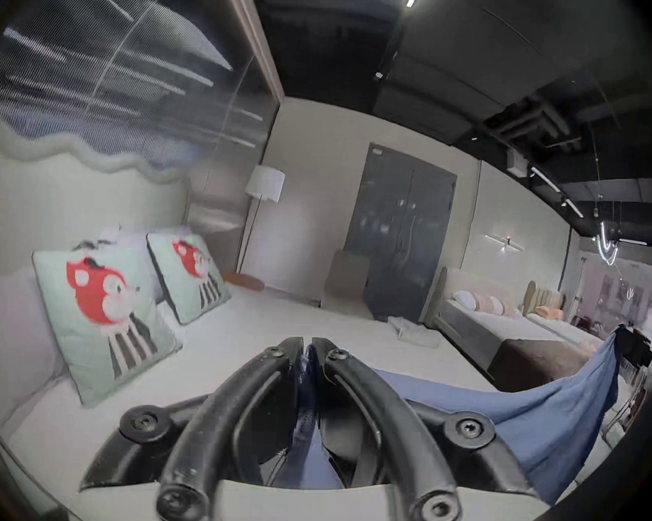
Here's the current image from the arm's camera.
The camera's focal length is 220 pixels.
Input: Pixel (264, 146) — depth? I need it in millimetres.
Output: 2632 millimetres, roughly.
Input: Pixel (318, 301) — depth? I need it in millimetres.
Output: 2966 millimetres, roughly.
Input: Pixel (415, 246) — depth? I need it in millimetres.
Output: 2942 millimetres, roughly.
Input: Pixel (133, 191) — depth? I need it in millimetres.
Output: 726 millimetres, roughly.
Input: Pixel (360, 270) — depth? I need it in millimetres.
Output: 2064 millimetres, roughly.
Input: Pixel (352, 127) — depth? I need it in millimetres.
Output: 2639 millimetres, roughly.
